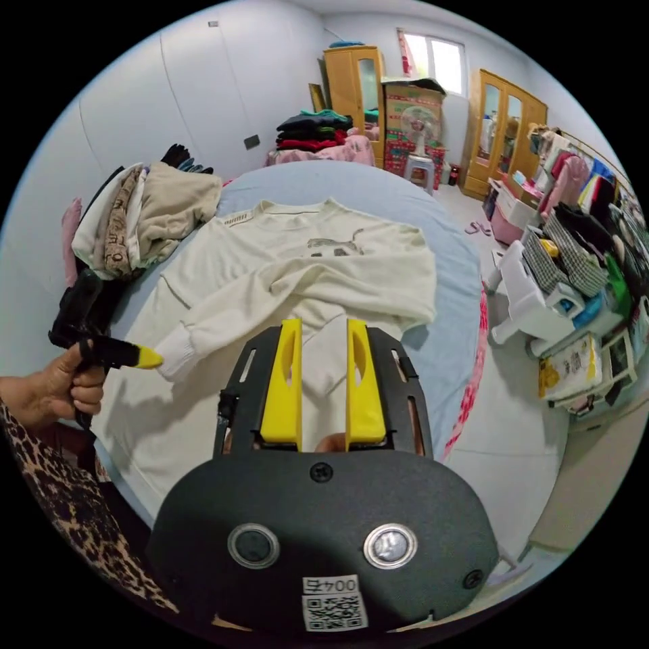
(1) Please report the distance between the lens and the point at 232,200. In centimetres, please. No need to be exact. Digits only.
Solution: 56
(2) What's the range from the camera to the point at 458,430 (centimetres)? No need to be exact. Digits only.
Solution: 18
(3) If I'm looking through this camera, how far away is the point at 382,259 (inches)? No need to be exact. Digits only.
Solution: 12
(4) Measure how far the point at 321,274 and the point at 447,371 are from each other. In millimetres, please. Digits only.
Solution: 239
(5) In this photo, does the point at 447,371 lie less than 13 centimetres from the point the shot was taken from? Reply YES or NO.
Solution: NO
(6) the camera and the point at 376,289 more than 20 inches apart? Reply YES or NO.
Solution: NO
